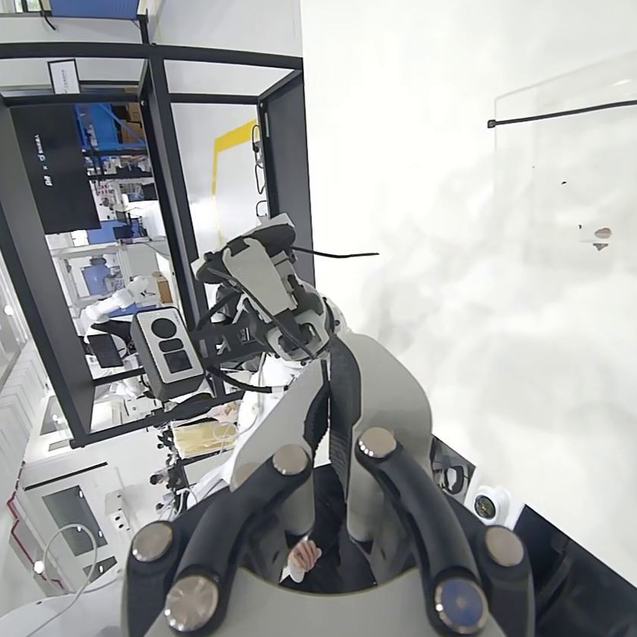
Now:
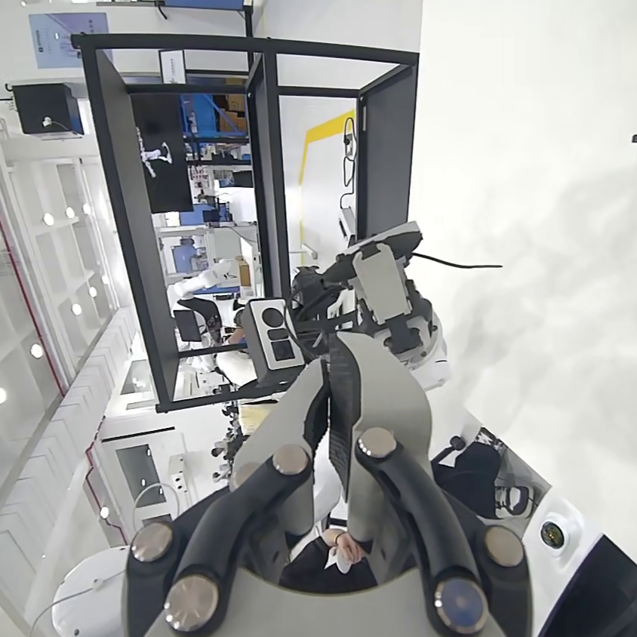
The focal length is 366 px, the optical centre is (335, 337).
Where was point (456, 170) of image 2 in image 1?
[349, 167]
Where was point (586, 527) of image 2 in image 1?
[512, 496]
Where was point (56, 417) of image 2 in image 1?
out of view
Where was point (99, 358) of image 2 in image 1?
[10, 398]
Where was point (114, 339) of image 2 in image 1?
[26, 375]
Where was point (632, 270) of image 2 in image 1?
[508, 249]
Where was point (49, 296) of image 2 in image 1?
out of view
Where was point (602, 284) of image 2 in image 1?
[485, 265]
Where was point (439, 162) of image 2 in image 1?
[334, 161]
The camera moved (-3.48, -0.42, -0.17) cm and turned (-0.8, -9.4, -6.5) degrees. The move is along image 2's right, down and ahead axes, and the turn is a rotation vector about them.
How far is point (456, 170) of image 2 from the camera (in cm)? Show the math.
In image 1: (349, 167)
Lens distortion: too large to triangulate
Depth by eye ≈ 43.8 cm
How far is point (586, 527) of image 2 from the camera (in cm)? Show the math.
In image 1: (512, 496)
Lens distortion: too large to triangulate
Depth by eye ≈ 53.1 cm
